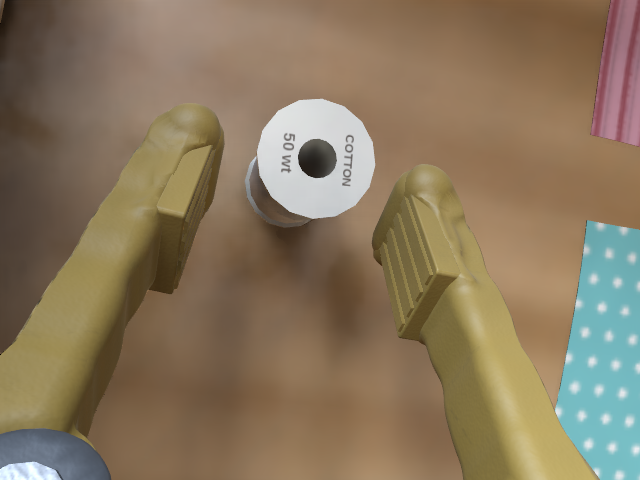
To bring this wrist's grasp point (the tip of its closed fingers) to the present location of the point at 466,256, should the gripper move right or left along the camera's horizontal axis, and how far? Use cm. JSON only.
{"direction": "right", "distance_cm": 3.7}

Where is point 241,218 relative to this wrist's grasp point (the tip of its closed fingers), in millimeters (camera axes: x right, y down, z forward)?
(-22, 7, 38)

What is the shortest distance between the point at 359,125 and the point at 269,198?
0.030m

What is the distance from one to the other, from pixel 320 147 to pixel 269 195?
2.0cm

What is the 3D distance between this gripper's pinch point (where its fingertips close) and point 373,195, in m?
0.053

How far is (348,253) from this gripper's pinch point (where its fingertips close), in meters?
0.051

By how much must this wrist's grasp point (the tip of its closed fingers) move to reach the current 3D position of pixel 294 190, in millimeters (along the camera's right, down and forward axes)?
(-2, 2, -13)

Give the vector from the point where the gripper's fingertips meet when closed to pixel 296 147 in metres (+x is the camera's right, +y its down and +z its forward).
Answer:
(-0.001, -0.008, -0.013)

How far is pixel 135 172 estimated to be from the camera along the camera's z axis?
0.337ft

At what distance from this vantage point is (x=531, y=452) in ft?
0.254

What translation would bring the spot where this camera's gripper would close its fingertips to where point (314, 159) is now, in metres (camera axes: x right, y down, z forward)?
(0.003, -0.009, 0.009)

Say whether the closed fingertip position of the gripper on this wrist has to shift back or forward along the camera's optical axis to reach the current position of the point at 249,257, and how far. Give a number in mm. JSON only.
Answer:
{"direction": "forward", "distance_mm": 38}

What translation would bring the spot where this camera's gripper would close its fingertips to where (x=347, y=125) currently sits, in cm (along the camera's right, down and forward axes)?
(1.1, -1.4, -1.0)

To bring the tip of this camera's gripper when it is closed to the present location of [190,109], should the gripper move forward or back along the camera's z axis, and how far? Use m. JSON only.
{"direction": "back", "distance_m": 0.019}

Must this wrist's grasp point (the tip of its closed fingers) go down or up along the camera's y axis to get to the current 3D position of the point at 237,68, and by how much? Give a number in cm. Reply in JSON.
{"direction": "up", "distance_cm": 4.4}

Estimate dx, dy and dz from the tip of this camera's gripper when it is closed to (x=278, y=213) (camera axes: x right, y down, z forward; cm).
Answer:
(-0.8, 0.6, 1.2)

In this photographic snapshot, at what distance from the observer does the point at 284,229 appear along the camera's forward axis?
0.577ft

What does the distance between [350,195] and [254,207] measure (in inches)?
2.14

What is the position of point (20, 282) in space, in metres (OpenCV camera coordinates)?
(-0.093, 0.013, 0.159)

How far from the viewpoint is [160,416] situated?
0.547ft
